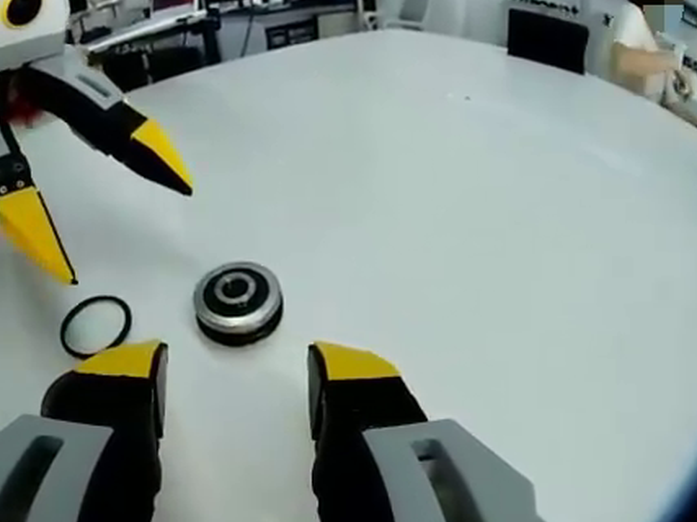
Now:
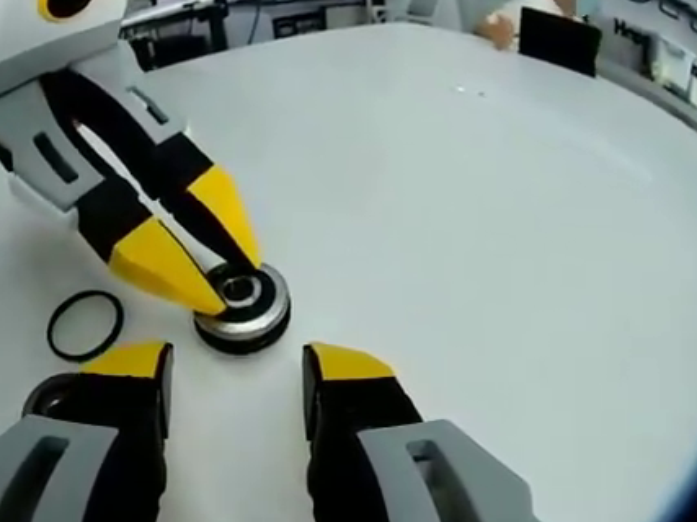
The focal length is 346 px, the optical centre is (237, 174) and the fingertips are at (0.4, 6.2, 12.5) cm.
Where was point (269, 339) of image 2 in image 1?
[265, 331]
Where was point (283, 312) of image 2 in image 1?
[276, 307]
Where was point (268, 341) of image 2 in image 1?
[263, 333]
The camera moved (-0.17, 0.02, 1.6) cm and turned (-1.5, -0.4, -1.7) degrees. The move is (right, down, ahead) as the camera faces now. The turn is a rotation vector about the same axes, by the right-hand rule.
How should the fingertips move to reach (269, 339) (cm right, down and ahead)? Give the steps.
Same point in image 1: (265, 331)
Lens distortion: significant, but it mostly cancels in the depth
Without the rotation = (265, 331) rotated by (1.5, 0.4, 1.7) degrees = (263, 321)
Parallax in y = 321 − 339 = -18 px
Pixels from centre = 321 − 174 = 147 px
Depth = (focal length × move down − pixels from centre × move ahead) ÷ parallax = (346 × 0.02 − 147 × 1.6) ÷ (-18) = (6.92 − 235.2) ÷ (-18) = -228.28 ÷ (-18) = 12.7 cm
Right of the camera ≈ 1.3 cm
Down from the camera ≈ 6.6 cm
From the fingertips = (right, down, depth) − fingertips = (1.3, 6.6, 12.7) − (0.4, 6.2, 12.5) = (0.9, 0.4, 0.2) cm
Would the fingertips close on that exact spot? yes
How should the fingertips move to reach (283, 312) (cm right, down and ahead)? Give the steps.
Same point in image 1: (276, 307)
Lens distortion: small
Without the rotation = (276, 307) rotated by (1.5, 0.4, 1.7) degrees = (274, 298)
Parallax in y = 298 − 312 = -14 px
Pixels from centre = 298 − 174 = 124 px
Depth = (focal length × move down − pixels from centre × move ahead) ÷ parallax = (346 × 0.02 − 124 × 1.6) ÷ (-14) = (6.92 − 198.4) ÷ (-14) = -191.48 ÷ (-14) = 13.7 cm
Right of the camera ≈ 1.9 cm
Down from the camera ≈ 5.8 cm
From the fingertips = (right, down, depth) − fingertips = (1.9, 5.8, 13.7) − (0.4, 6.2, 12.5) = (1.5, -0.4, 1.2) cm
Would the fingertips close on that exact spot? maybe
